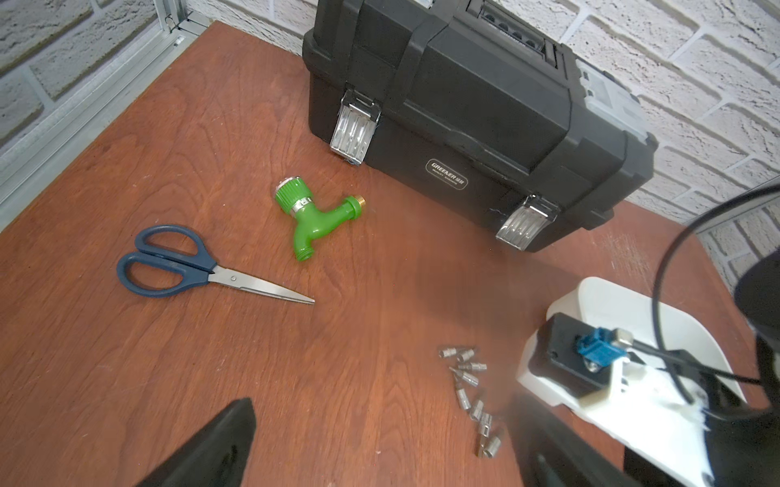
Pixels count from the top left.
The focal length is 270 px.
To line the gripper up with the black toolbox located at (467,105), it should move 0.09 meters to the right and 0.09 meters up.
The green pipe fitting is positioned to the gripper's left.
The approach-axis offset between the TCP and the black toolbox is 0.27 meters.
